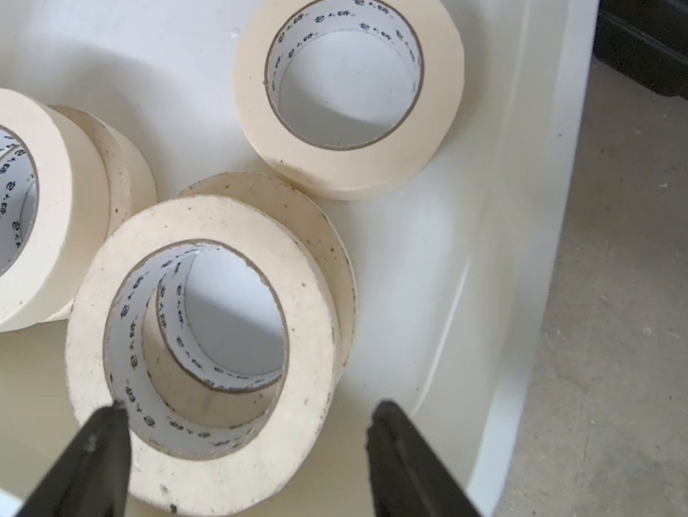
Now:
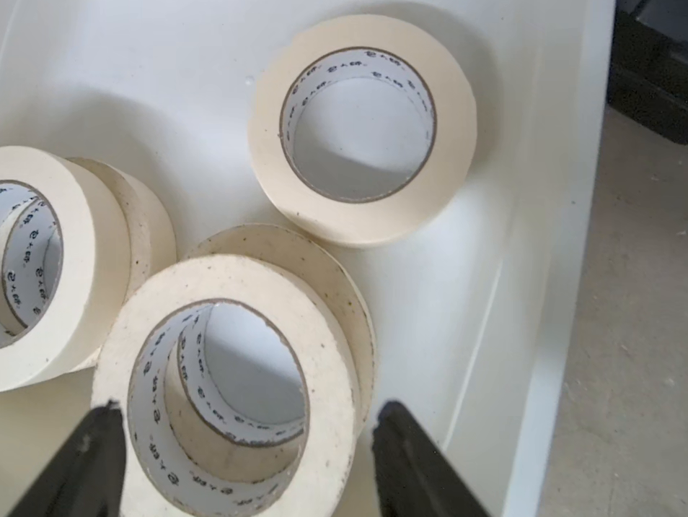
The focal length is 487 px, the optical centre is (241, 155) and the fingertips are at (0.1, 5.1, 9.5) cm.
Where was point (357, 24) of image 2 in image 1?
out of view
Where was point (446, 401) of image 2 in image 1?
[425, 349]
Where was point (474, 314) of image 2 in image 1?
[455, 262]
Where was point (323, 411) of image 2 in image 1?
[303, 349]
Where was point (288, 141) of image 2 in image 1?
[273, 90]
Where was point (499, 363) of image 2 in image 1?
[478, 317]
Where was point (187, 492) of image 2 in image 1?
[163, 434]
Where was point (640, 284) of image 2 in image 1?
[620, 235]
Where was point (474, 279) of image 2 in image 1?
[457, 229]
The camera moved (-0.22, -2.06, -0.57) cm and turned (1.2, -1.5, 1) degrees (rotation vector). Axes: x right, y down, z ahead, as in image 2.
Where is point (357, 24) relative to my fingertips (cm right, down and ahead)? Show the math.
In image 1: out of view, so can't triangulate
Depth by eye ≈ 26.7 cm
Right of the camera ≈ 6.4 cm
Down from the camera ≈ -6.7 cm
From the fingertips = (right, down, depth) - fingertips = (6.4, -6.7, 26.7) - (0.1, 5.1, 9.5) = (6.3, -11.8, 17.2) cm
Between the fingers? no
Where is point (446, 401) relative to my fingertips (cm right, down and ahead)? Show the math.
In image 1: (425, 349)
Lens distortion: small, but non-square pixels can throw off triangulation
Depth by eye ≈ 23.7 cm
Right of the camera ≈ 10.0 cm
Down from the camera ≈ 11.2 cm
From the fingertips = (right, down, depth) - fingertips = (10.0, 11.2, 23.7) - (0.1, 5.1, 9.5) = (9.9, 6.1, 14.2) cm
Between the fingers? no
